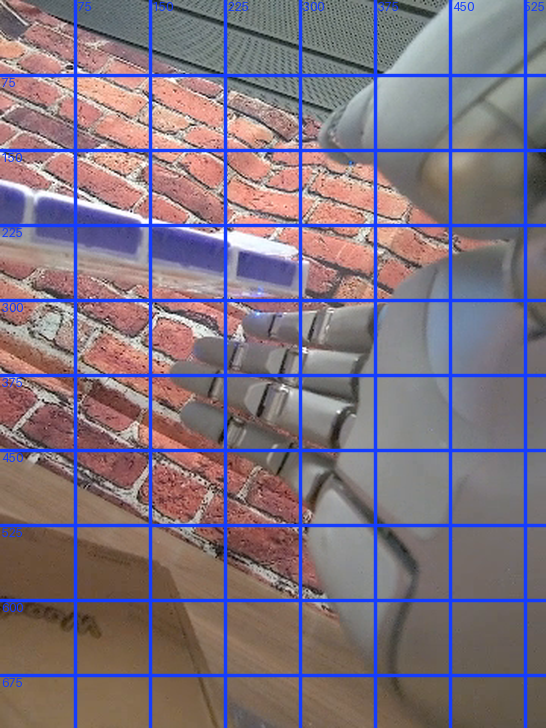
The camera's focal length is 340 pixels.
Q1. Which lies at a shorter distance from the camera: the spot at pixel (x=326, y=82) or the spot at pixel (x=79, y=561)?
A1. The spot at pixel (x=79, y=561).

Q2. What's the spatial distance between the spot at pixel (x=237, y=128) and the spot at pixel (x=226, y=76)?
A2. 1.096 metres.

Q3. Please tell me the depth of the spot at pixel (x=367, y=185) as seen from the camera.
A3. 0.648 metres.

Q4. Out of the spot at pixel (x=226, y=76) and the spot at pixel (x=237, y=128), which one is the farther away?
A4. The spot at pixel (x=226, y=76).

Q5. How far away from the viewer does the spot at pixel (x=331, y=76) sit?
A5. 1.301 metres.

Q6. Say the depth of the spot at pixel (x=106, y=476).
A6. 0.515 metres.

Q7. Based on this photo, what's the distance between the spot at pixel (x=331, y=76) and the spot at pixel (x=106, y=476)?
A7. 1.608 metres.

